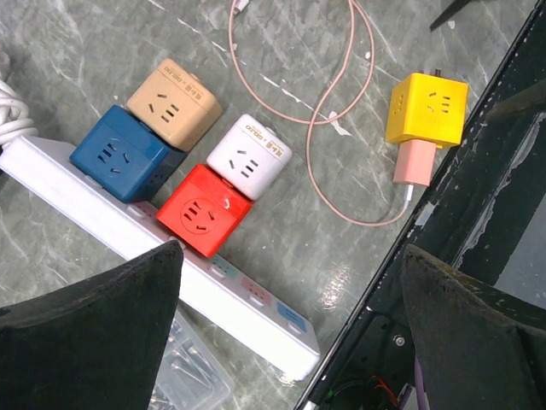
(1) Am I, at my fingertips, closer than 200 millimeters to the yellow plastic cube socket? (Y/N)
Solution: N
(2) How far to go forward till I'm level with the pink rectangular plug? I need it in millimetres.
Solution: about 188 millimeters
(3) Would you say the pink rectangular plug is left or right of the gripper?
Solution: right
